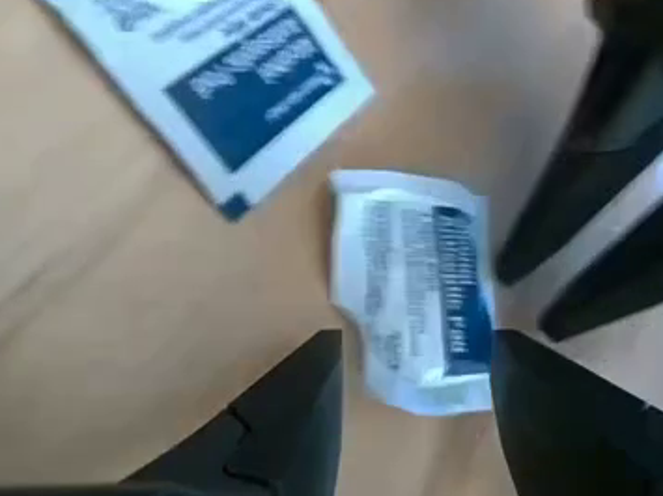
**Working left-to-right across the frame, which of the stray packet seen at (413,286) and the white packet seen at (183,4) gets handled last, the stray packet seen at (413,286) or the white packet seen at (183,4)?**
the stray packet

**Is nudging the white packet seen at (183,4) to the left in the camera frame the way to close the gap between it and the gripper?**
no

